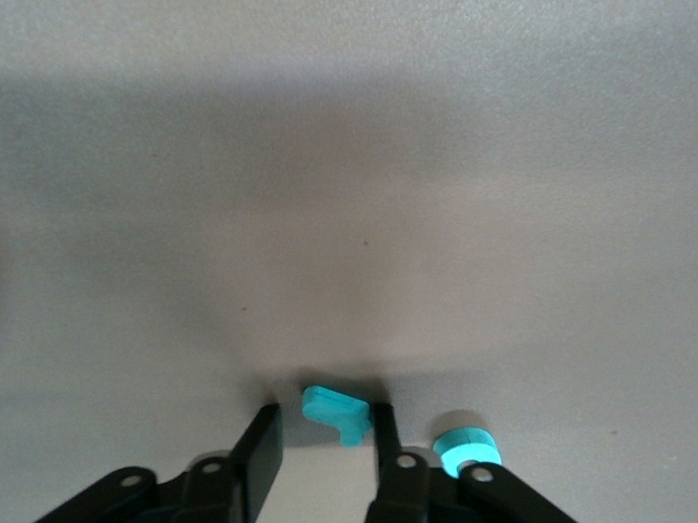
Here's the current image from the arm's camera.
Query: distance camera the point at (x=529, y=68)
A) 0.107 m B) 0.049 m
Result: A
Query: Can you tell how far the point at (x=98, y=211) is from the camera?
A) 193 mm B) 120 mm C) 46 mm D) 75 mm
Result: B
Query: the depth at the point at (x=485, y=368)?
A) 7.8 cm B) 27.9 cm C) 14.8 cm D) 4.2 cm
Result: C
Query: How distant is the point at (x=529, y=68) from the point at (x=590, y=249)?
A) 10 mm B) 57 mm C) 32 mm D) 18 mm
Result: B
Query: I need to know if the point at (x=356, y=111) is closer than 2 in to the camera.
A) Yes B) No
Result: B
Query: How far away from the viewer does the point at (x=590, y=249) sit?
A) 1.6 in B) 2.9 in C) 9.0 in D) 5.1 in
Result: D
